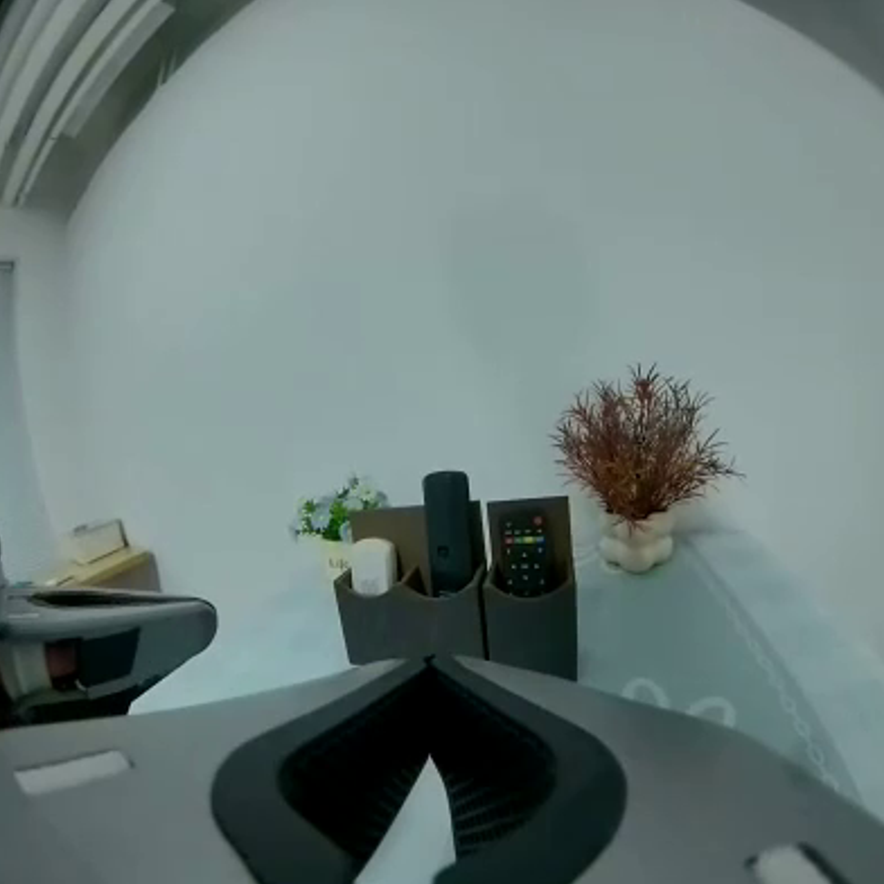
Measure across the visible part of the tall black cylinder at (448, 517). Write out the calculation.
Real size ≈ 11.9 cm
Edges: (445, 471), (455, 592)
Size in pixels = √((455 - 445)² + (592 - 471)²) = 121 px
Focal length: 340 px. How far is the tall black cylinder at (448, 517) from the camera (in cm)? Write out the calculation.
Distance = focal length · real size / size in pixels = 340 · 11.9 / 121 = 33.4 cm
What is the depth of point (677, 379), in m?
0.440
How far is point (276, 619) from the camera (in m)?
0.489
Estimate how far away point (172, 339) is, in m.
0.794
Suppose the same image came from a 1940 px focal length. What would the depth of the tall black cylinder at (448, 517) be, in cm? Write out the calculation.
Distance = focal length · real size / size in pixels = 1940 · 11.9 / 121 = 190.8 cm
